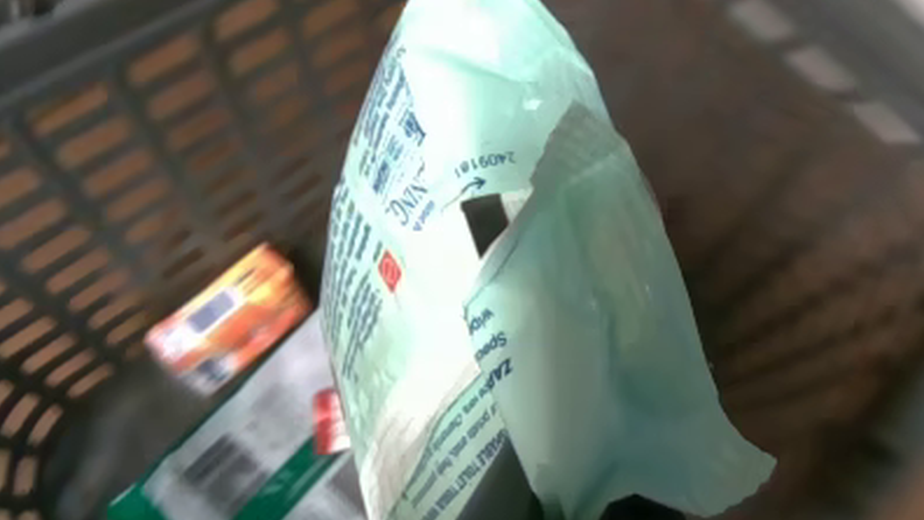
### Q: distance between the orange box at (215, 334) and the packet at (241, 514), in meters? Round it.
0.10 meters

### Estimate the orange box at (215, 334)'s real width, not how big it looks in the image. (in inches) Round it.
2 inches

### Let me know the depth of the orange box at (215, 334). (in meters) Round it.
0.40 meters

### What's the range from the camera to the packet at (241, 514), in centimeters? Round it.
40 centimeters

